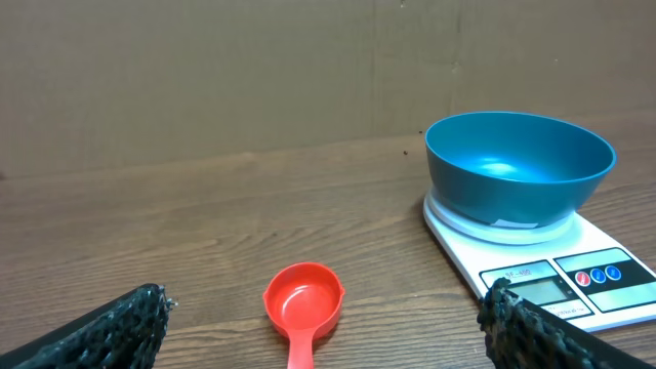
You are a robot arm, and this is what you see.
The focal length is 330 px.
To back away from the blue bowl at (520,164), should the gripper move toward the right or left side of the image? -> Left
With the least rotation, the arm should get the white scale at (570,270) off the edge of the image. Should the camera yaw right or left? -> Left
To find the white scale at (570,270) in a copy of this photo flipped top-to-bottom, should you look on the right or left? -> Right
